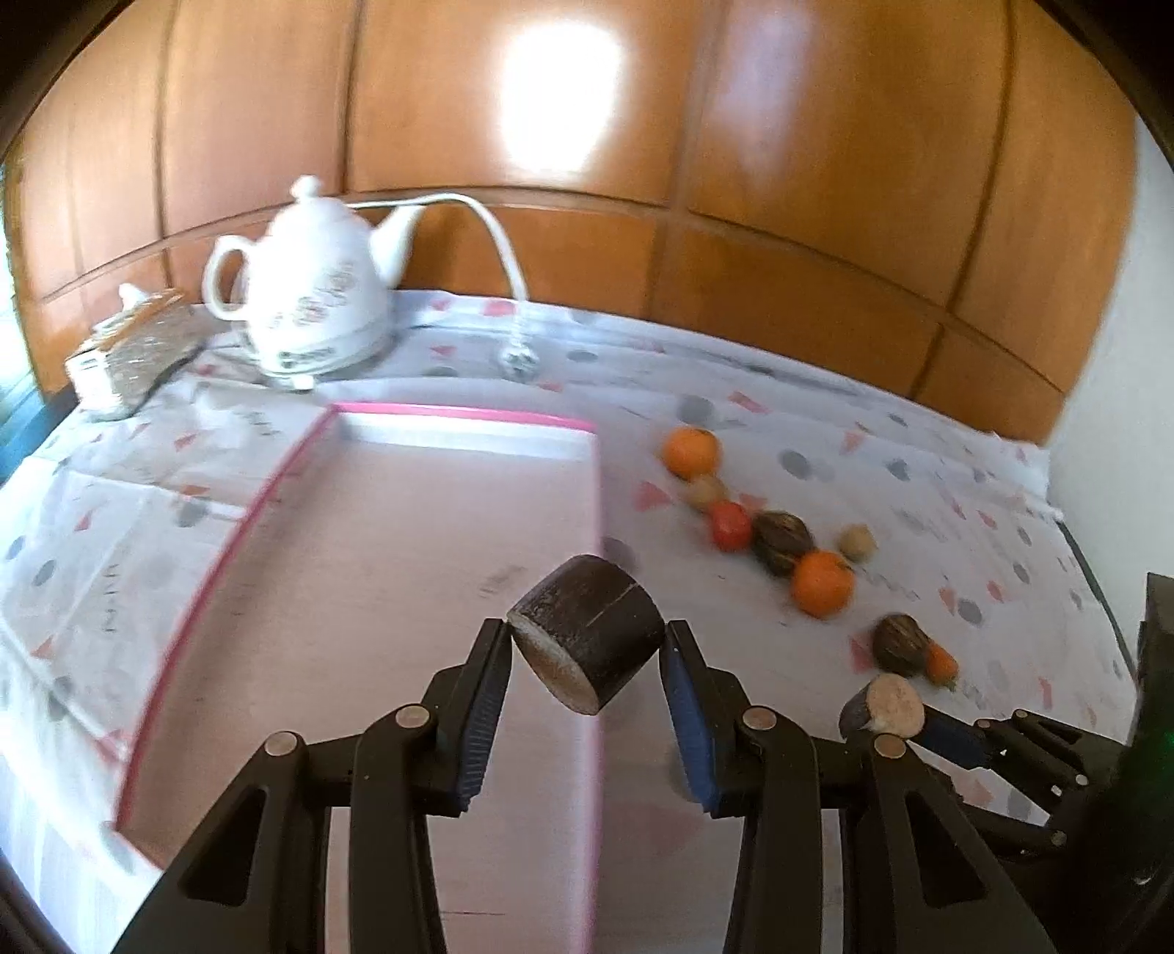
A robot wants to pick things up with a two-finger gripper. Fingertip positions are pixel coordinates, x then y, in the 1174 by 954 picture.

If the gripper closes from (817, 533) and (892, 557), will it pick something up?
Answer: Yes

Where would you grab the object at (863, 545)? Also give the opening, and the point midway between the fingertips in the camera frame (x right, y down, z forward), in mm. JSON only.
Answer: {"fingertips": [[835, 526], [876, 567]], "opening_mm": 44, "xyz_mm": [197, 25, 281]}

